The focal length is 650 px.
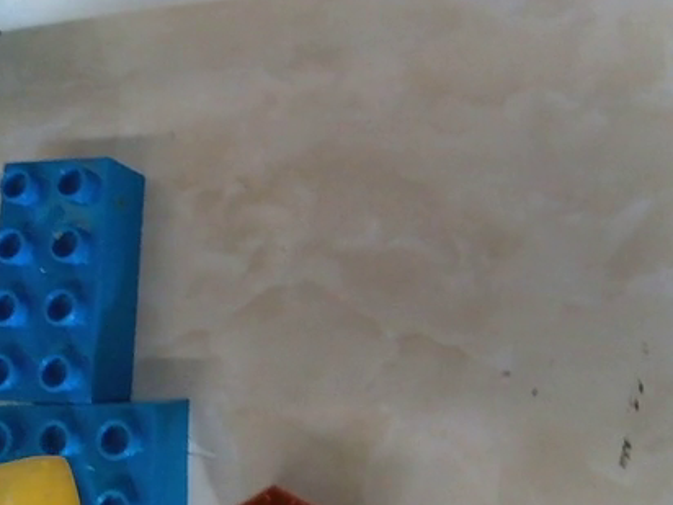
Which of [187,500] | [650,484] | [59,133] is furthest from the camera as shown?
[59,133]

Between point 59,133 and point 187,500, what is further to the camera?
point 59,133

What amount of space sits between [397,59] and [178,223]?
3.04 inches

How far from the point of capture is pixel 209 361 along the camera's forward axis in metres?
0.178

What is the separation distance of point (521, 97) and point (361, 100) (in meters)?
0.044

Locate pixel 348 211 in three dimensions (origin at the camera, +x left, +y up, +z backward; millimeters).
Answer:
(-4, 11, -175)

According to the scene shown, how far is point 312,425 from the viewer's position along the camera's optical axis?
0.168 metres

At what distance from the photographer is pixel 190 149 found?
0.189m

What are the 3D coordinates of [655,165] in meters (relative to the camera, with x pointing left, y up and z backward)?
(-0.082, 0.022, -0.159)

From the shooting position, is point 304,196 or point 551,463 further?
point 304,196

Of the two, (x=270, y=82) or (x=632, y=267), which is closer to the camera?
(x=632, y=267)

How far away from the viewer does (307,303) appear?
17.4 cm

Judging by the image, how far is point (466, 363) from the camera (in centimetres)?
16.2

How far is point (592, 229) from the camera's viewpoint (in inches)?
6.31

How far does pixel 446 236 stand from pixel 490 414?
0.153 ft

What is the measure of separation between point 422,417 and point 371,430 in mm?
13

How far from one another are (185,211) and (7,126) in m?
0.067

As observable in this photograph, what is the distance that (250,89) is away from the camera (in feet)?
0.617

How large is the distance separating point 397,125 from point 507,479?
9.7cm

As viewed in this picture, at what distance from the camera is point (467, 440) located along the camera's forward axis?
0.159m

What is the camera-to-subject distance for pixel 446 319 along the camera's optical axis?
16.5 cm

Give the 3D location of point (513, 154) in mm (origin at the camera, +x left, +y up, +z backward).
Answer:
(-47, 26, -168)

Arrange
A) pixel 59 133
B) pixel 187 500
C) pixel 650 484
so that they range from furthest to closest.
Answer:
pixel 59 133 > pixel 187 500 > pixel 650 484
